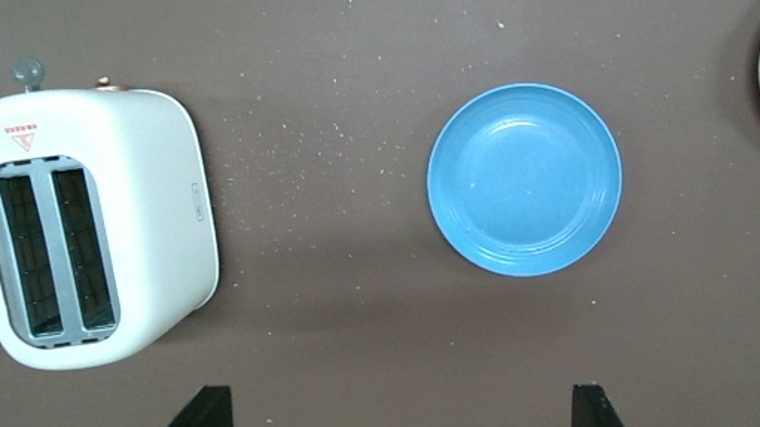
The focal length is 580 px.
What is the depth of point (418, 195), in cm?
60.9
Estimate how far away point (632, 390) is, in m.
0.640
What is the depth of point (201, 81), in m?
0.589
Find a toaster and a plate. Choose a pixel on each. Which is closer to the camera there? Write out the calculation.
Toaster: at (84, 183), depth ≈ 45.4 cm
Plate: at (522, 180), depth ≈ 60.3 cm
Comparison: 45.4 < 60.3
Closer: toaster
